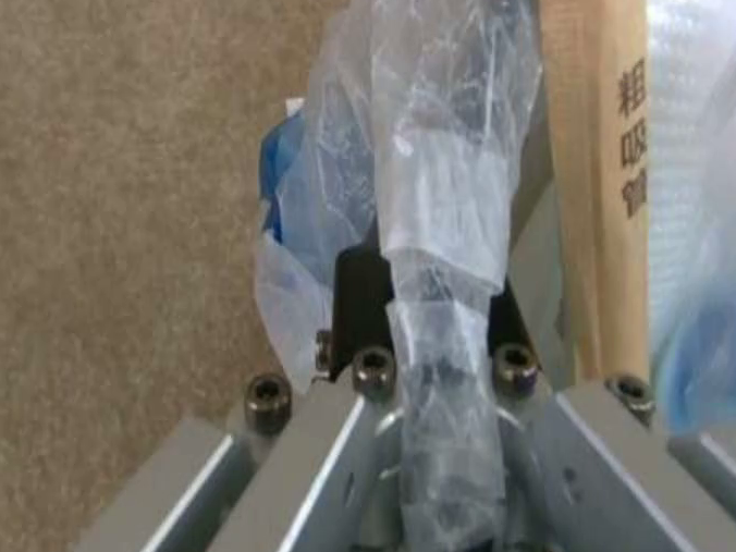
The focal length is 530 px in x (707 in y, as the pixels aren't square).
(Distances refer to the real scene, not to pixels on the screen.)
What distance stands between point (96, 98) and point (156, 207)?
0.077m

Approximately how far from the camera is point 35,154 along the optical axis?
36.0 centimetres

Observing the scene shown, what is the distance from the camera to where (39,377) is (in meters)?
0.334

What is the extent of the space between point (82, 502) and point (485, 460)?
31.5cm

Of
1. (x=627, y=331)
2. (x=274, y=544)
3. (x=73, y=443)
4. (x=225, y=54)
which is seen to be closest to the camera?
(x=274, y=544)

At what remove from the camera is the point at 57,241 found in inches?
13.87

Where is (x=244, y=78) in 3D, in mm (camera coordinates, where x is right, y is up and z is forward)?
(-99, 118, 417)

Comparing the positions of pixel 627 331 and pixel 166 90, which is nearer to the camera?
pixel 627 331

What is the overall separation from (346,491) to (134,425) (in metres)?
0.302

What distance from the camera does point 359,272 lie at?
0.399 feet

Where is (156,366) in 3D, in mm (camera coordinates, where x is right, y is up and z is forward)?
(-142, -45, 355)

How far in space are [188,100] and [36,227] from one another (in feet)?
0.410

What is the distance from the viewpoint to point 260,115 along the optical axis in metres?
0.415

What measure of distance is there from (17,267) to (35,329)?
3.4 centimetres

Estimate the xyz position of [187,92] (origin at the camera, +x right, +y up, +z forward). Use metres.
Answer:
(-0.139, 0.106, 0.401)

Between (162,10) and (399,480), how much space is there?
400mm

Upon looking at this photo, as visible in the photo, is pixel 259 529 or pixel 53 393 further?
pixel 53 393

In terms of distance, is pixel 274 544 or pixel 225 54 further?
pixel 225 54

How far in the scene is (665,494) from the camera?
71 mm

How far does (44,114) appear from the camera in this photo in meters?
0.367

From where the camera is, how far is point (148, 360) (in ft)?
1.162

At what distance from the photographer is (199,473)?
0.255 ft

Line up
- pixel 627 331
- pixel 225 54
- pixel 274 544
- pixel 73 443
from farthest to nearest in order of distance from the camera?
pixel 225 54, pixel 73 443, pixel 627 331, pixel 274 544
